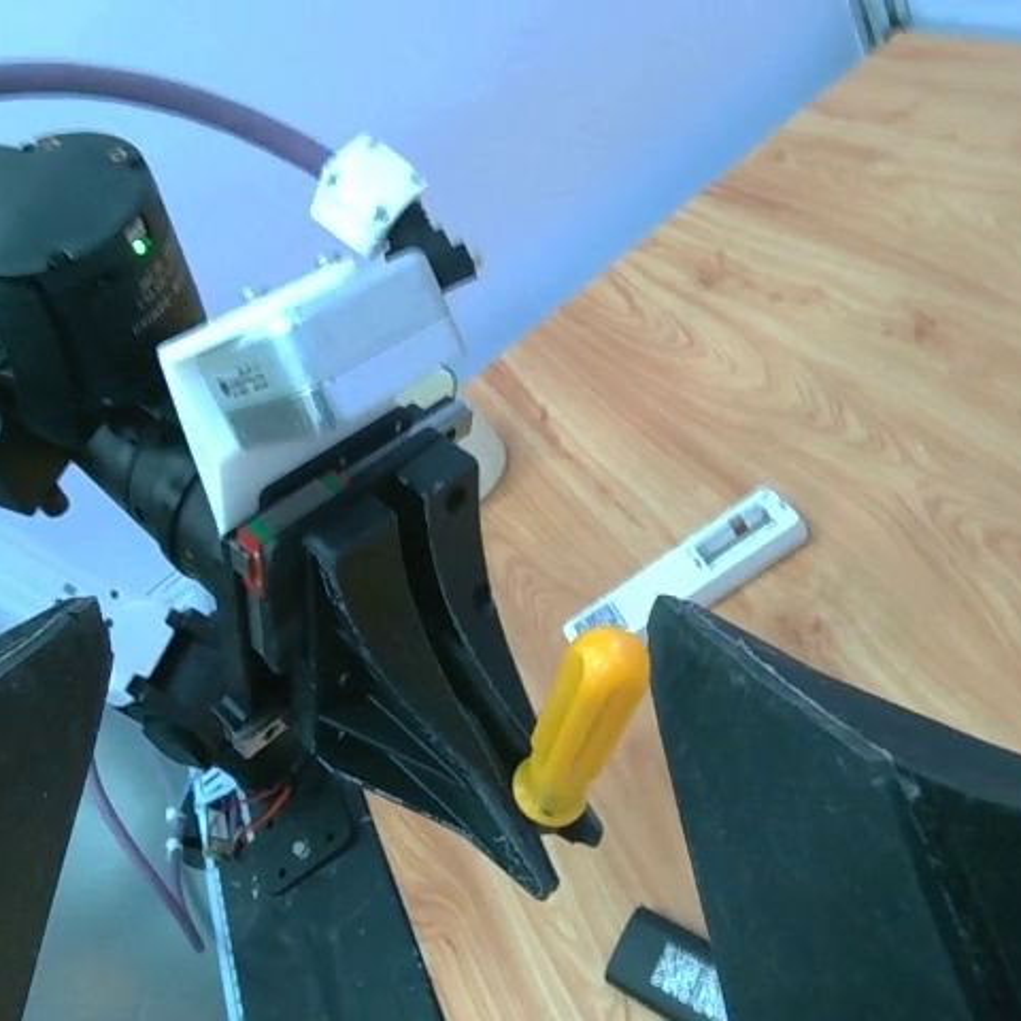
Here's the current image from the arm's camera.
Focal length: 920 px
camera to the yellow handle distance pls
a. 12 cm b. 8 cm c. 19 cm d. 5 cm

c

